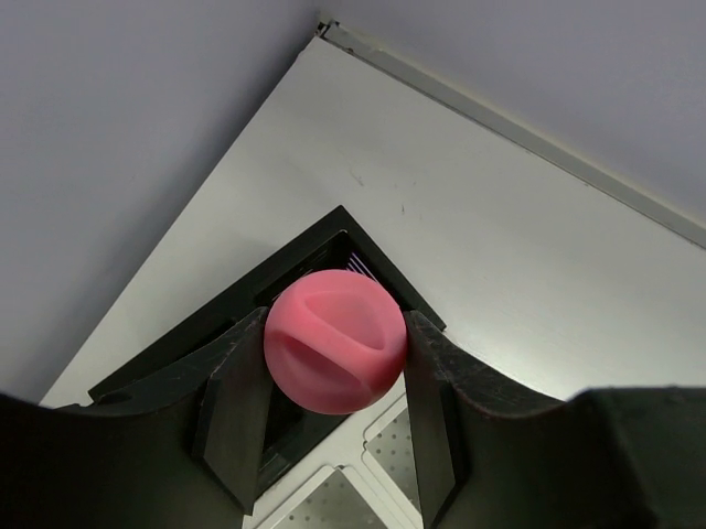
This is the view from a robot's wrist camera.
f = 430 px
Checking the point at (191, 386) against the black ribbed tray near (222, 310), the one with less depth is the point at (191, 386).
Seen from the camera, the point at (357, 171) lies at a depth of 0.446 m.
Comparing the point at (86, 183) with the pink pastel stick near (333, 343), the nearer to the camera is the pink pastel stick near (333, 343).
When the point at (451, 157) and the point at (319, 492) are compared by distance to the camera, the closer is the point at (319, 492).
